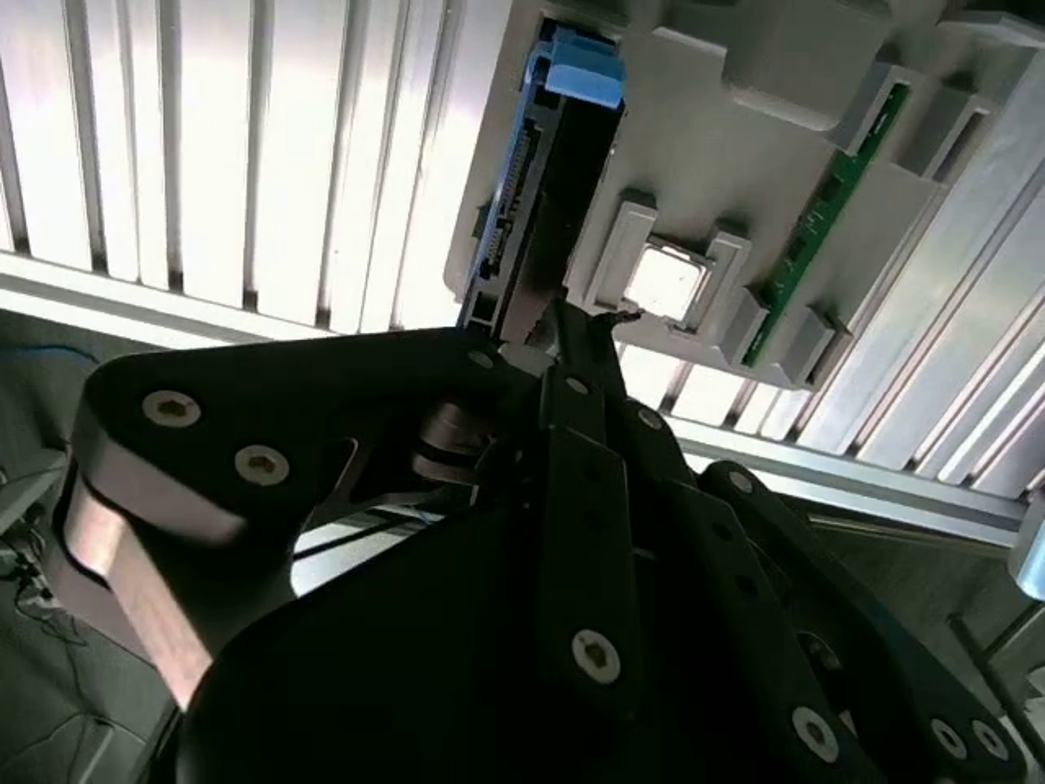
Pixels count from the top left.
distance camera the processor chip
30.9 centimeters

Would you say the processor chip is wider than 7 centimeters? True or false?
False

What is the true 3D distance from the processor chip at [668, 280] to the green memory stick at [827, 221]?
7.2 centimeters

